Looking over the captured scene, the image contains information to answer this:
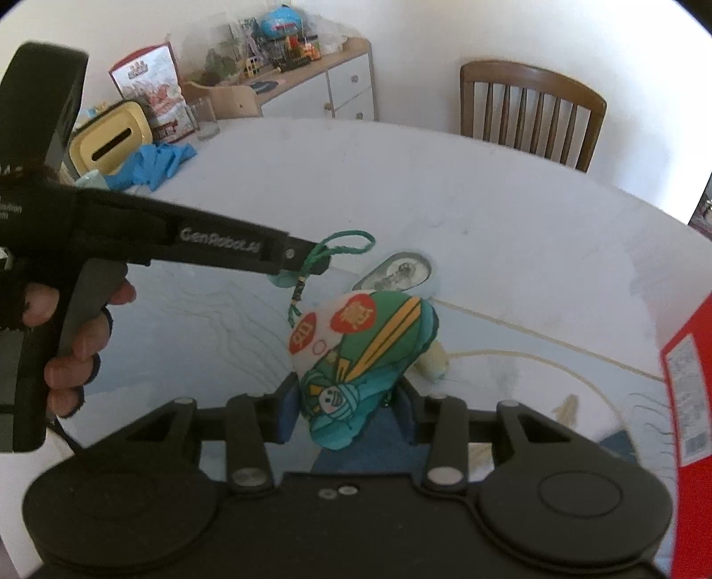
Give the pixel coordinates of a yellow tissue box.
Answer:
[109,143]

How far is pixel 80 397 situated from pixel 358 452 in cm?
17.1

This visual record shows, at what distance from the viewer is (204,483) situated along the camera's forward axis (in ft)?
0.167

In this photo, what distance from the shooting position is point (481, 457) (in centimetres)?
17.7

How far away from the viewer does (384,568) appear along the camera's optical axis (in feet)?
0.118

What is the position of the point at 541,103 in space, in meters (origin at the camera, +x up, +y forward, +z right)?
(0.605, 0.740, 0.580)

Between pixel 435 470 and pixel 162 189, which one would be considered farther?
pixel 162 189

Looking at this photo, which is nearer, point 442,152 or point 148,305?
point 148,305

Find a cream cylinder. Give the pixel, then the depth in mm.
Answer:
(434,361), 209 mm

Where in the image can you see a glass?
(207,118)

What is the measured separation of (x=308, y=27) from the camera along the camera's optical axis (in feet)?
2.652

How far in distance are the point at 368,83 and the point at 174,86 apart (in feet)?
2.319

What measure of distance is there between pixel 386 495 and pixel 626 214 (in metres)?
0.449

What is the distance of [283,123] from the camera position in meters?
0.525

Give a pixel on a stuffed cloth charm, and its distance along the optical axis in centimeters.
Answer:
(361, 348), 12.6 centimeters

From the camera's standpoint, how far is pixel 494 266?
0.896 feet

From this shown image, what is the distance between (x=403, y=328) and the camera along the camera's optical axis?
12.7 cm

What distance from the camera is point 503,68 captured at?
27.23 inches

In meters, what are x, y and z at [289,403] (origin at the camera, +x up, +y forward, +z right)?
(-0.035, 0.111, -0.021)

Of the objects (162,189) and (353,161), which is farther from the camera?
(162,189)

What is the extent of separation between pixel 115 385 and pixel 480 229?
382 millimetres
